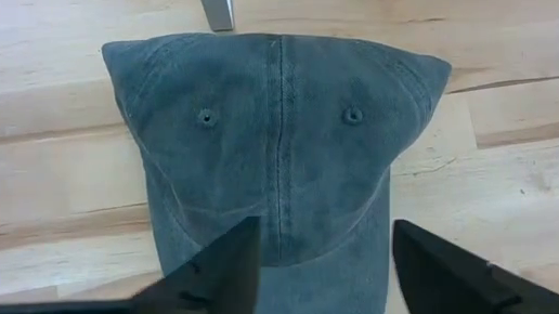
Straight-line range from the fingertips to the grey hat: 5.7 cm.
